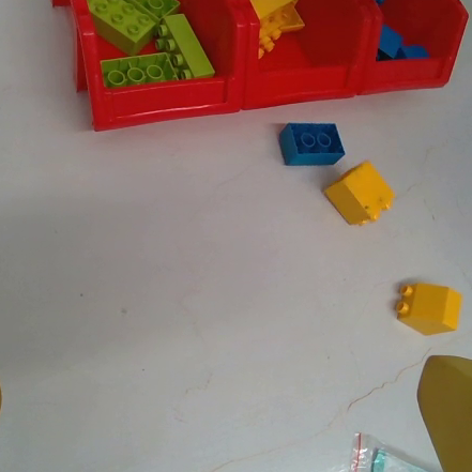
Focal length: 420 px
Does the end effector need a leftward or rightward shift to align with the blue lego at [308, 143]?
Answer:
Right.
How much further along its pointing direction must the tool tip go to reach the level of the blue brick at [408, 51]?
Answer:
38.7 cm.
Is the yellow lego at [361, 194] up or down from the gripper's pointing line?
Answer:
Down.
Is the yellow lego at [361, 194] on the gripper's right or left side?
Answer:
Right.
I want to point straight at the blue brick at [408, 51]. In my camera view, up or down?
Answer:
Up.
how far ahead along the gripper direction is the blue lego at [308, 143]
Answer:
28.8 cm.
